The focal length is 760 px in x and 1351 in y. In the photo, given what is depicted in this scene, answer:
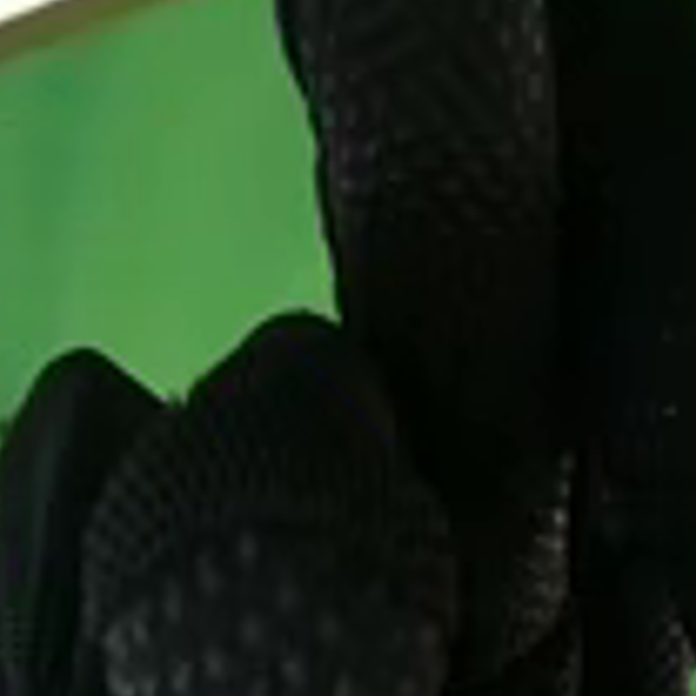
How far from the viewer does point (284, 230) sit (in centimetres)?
129.5

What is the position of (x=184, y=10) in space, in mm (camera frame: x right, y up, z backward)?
(-268, 311, -1293)

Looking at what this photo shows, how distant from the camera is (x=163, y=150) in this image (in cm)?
130.1

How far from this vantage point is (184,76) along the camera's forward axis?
129.6 centimetres

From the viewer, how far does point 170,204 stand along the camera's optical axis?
1.303 metres

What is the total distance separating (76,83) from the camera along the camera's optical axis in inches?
51.37

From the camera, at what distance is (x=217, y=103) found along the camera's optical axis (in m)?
1.294

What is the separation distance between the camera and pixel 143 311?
4.299ft

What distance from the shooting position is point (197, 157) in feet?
4.259

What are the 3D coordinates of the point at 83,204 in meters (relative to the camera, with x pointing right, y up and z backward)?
(-0.439, 0.133, -1.310)

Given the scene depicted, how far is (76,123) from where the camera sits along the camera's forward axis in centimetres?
130.7
